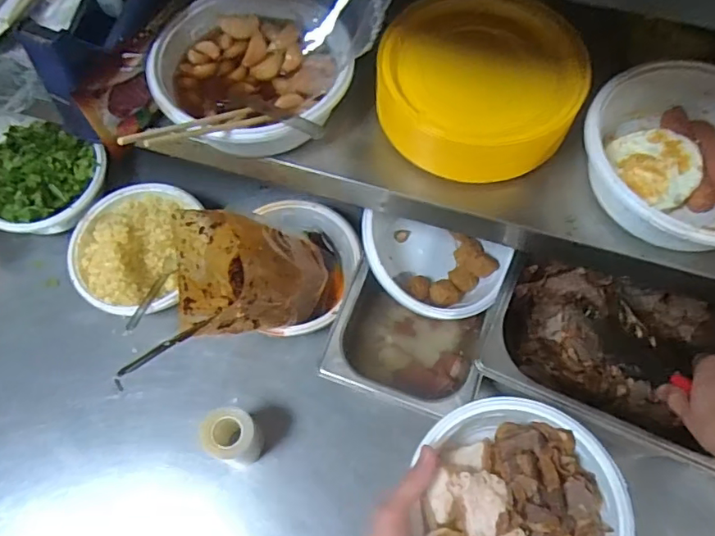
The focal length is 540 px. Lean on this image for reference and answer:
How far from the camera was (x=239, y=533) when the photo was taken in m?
0.594

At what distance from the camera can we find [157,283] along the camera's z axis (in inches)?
26.66

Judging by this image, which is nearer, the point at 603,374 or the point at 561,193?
the point at 561,193

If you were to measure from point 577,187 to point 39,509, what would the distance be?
2.117ft

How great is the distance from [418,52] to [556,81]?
117mm

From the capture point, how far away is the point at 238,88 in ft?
1.590

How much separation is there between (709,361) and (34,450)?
0.686 m

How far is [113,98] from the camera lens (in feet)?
1.496

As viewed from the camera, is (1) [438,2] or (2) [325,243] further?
(2) [325,243]

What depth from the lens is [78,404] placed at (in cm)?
62.7

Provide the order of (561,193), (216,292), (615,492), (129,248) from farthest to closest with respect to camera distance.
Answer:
(129,248), (216,292), (561,193), (615,492)

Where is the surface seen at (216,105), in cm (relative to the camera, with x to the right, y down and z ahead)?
(-12.6, -14.5, 47.9)

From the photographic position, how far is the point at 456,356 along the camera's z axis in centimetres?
62.5

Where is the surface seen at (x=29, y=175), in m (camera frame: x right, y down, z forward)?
(-0.429, -0.121, 0.699)

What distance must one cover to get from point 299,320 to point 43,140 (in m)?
0.439

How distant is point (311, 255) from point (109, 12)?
31.8 cm

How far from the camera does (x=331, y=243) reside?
2.284 feet

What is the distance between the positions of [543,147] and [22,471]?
0.643 m

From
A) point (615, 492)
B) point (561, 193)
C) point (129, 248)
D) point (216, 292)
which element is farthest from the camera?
point (129, 248)

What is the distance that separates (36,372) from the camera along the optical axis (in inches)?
25.47

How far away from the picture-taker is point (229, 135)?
1.407 ft

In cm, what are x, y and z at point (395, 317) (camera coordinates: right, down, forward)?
(4.7, 6.2, 67.1)

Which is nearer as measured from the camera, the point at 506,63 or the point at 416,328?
the point at 506,63
